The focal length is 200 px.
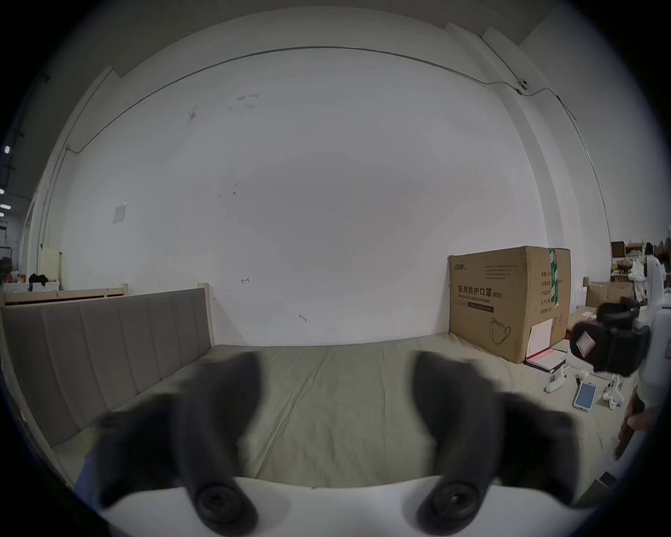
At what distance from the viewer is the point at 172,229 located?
1053 mm

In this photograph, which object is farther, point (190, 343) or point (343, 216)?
point (343, 216)

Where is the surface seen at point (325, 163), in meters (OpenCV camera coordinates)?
(-0.065, -0.657, 1.124)

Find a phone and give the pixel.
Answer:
(584, 395)

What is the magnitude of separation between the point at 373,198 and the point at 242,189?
2.688 feet

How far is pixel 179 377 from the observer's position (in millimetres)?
580

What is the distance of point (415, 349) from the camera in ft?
3.024

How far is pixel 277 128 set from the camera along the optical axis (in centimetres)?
111.2

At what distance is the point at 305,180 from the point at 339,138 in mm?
388

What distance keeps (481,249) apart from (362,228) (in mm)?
892

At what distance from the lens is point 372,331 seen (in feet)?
3.661

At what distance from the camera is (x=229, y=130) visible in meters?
1.092

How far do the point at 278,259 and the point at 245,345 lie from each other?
56.0 centimetres

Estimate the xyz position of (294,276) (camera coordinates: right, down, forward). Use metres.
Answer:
(-0.234, 0.039, 1.100)

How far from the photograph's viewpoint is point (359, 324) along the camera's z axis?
111.3cm

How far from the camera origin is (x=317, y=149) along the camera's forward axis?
1123 millimetres

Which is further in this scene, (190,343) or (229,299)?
(229,299)
